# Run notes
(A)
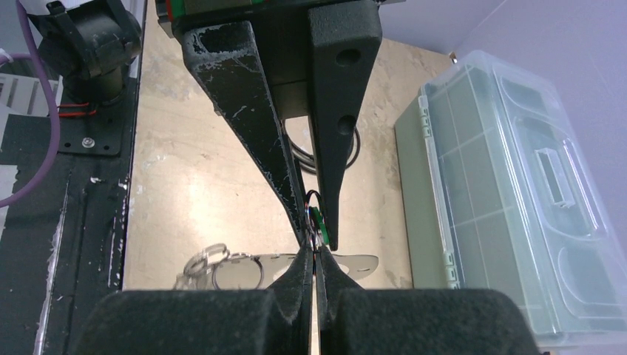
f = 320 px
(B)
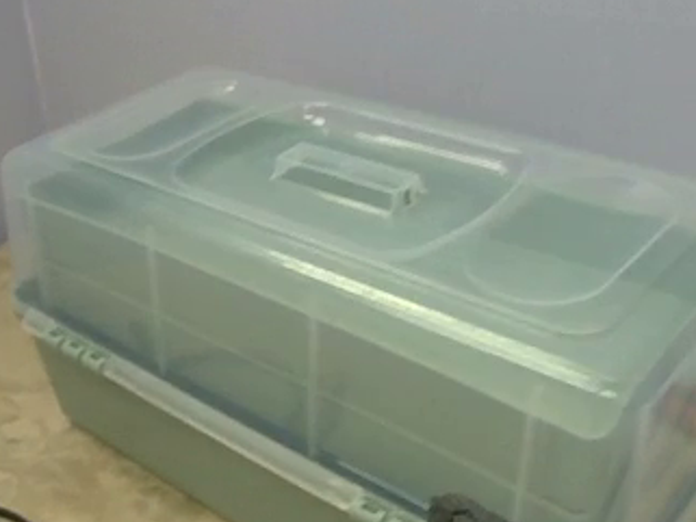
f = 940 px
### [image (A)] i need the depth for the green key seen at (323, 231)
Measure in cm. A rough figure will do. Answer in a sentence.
Looking through the camera, the green key seen at (323, 231) is about 16 centimetres away.

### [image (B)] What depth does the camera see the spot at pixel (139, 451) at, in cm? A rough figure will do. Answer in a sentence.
From where the picture was taken, the spot at pixel (139, 451) is about 61 centimetres away.

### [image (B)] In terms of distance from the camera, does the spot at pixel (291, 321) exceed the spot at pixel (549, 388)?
yep

